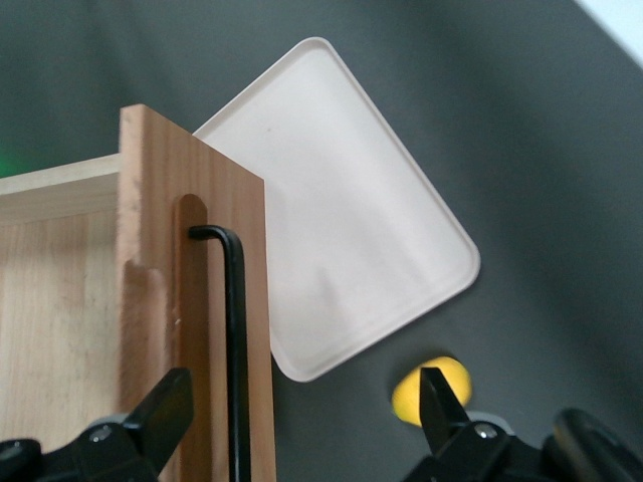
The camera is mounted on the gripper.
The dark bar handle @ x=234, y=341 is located 36 mm from the end effector's fingertips.
